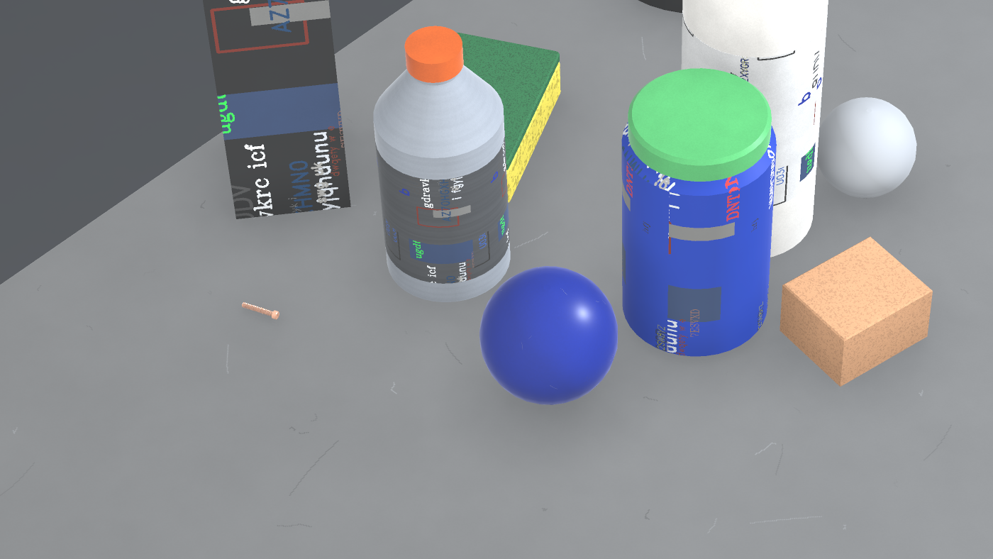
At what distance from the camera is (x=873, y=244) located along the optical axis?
1.411 m

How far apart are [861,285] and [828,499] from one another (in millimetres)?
123

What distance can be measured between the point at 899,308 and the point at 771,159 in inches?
4.54

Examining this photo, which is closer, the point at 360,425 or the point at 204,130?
the point at 360,425

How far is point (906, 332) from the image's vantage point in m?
1.397

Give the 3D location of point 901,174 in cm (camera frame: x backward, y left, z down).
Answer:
(-146.1, -22.6, -5.9)

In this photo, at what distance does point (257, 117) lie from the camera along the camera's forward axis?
1441 millimetres

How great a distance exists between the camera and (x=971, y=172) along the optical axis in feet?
4.925

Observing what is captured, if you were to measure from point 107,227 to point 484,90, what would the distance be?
0.836 ft

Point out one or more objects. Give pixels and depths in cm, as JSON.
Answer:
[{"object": "bottle", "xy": [442, 173], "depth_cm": 137.4}, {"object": "ball", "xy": [548, 335], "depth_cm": 133.8}]

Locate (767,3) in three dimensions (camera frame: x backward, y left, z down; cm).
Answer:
(-132.5, -13.8, -14.0)

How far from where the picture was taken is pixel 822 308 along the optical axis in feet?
4.527

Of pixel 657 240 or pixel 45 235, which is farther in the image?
pixel 45 235

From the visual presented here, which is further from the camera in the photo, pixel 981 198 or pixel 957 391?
pixel 981 198

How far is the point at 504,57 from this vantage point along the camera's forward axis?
153.6 centimetres

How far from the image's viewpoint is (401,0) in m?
2.758

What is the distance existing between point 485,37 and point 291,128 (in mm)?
194

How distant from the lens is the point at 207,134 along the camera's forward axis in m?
2.624
